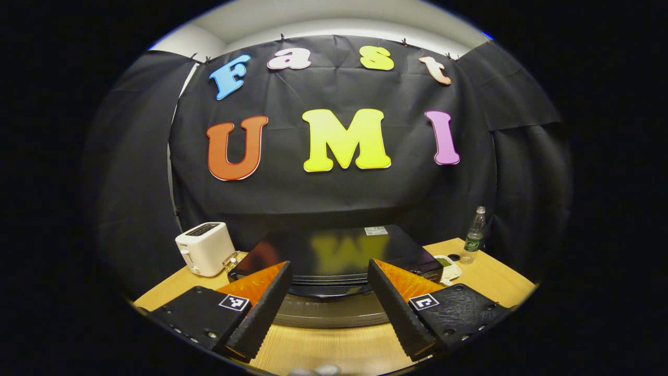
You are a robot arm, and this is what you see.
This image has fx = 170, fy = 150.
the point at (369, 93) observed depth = 22.1 inches
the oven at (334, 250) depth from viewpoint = 10.5 inches
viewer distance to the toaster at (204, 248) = 13.4 inches
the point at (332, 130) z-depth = 22.1 inches
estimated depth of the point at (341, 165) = 22.1 inches
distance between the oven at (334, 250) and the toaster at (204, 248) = 14.6 inches
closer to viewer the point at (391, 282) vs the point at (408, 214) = the point at (391, 282)
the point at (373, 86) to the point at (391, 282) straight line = 29.7 inches
